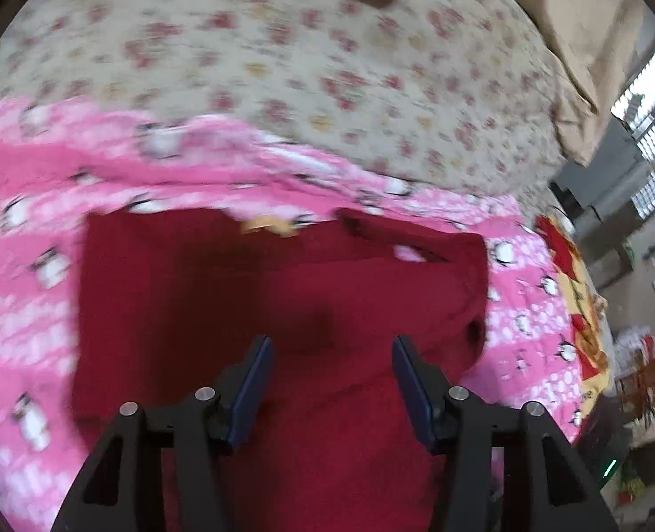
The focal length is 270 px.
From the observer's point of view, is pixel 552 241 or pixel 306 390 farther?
pixel 552 241

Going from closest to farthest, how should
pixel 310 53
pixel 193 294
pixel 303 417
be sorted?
pixel 303 417 → pixel 193 294 → pixel 310 53

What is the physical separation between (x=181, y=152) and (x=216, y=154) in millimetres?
40

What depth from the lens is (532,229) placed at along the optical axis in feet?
1.578

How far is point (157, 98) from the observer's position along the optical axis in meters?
0.212

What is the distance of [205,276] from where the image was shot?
215mm

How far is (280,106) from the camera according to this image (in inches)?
10.75

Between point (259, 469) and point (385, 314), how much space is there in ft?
0.571

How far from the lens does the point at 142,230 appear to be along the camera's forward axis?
0.206m

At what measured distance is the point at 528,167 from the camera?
1.631ft

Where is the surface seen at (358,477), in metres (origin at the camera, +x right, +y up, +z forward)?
(0.022, -0.154, 0.155)

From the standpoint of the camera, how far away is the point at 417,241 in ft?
1.015

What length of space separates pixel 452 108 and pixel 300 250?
1.200 ft

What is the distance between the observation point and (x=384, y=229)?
28.6 cm

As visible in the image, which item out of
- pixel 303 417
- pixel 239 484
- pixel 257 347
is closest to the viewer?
pixel 257 347

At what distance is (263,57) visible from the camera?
24.4 cm

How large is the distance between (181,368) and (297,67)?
0.336 metres

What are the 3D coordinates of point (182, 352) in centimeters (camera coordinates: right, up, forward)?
(-10.4, -6.1, 16.8)

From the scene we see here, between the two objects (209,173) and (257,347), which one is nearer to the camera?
(257,347)

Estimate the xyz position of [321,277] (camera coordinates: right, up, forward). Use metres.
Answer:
(-0.006, -0.011, 0.261)

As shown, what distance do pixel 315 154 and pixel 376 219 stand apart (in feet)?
0.332

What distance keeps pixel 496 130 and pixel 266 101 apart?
462mm

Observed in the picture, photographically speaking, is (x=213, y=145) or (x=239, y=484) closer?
(x=239, y=484)
